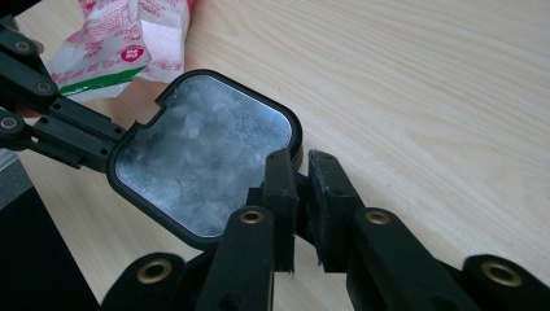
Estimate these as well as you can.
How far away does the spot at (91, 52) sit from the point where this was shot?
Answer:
10.2 inches
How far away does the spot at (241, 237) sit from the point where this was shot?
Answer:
2.5 inches
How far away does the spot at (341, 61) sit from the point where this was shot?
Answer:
10.1 inches
